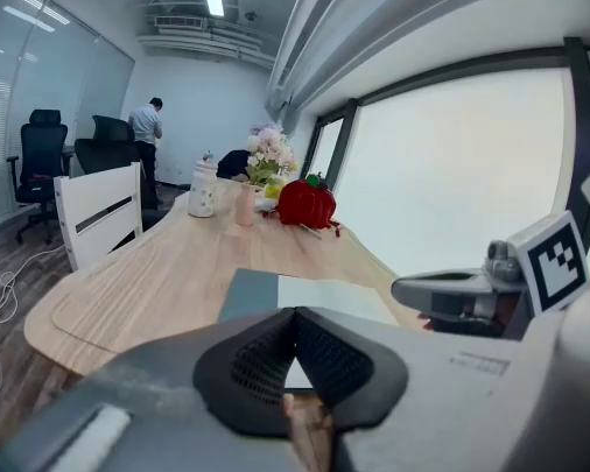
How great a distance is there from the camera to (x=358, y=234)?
1320 mm

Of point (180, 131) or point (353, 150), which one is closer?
point (353, 150)

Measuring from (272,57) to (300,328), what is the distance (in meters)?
3.70

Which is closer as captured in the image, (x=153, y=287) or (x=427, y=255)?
(x=153, y=287)

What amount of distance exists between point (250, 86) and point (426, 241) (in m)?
3.65

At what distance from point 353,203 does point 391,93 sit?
914mm

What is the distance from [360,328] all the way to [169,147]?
12.669ft

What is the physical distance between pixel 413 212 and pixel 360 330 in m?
1.04

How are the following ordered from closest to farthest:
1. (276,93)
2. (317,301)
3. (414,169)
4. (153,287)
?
(153,287) → (317,301) → (414,169) → (276,93)

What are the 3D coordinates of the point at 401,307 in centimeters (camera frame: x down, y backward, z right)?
(16.4, -35.7, 24.0)

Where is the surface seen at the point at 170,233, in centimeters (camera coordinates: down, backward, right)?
(0.0, -35.9, -29.1)

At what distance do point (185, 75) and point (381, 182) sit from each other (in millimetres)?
3857

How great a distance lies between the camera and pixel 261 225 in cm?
58.0

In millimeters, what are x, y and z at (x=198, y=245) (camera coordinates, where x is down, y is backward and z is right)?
(24, -360, -213)

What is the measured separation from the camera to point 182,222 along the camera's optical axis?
429 mm

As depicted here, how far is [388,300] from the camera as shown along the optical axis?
0.37 metres

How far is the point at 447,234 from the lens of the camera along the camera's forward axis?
2.270 ft

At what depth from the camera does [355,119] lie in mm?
1394

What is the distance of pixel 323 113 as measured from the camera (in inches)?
76.26

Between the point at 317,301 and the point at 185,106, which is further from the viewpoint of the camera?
the point at 185,106

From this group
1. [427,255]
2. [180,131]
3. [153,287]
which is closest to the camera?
[153,287]

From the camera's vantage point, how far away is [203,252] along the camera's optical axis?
343 millimetres

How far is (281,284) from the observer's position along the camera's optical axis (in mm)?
327
